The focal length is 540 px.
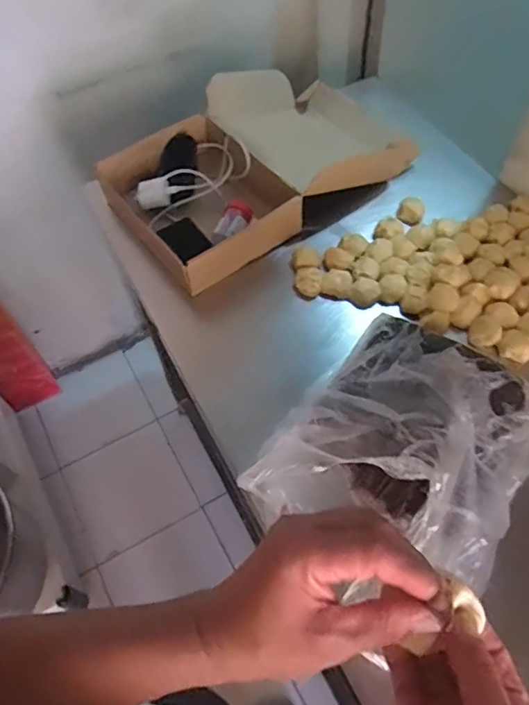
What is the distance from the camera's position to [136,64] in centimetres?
114.2

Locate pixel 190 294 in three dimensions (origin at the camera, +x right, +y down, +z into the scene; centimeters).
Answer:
(-10.7, -8.4, 78.5)

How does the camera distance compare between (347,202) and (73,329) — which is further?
(73,329)

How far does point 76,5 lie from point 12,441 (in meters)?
0.908

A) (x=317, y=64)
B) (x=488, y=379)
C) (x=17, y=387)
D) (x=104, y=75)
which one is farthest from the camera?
(x=17, y=387)

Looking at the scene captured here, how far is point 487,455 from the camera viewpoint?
553mm

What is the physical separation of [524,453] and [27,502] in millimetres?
1048

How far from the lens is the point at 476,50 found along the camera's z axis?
1.092m

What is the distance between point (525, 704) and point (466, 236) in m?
0.639

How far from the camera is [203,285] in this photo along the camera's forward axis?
2.565 feet

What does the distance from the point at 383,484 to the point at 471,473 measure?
0.120 m

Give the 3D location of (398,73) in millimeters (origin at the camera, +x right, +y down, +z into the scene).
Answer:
(297, -620, 1209)

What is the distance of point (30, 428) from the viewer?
1.634 m

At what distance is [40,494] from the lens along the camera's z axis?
1264 mm

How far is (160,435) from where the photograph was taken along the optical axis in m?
1.535

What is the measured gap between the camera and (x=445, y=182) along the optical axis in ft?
3.050

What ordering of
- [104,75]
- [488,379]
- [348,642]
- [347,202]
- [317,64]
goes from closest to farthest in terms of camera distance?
1. [348,642]
2. [488,379]
3. [347,202]
4. [104,75]
5. [317,64]

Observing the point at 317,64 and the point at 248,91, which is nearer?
the point at 248,91

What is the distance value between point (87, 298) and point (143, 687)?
1.332 metres

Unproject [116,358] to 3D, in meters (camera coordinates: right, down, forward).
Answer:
(-0.460, 0.018, 1.686)

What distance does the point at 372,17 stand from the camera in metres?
1.181

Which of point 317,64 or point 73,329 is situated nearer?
point 317,64

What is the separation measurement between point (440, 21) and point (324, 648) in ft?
3.949
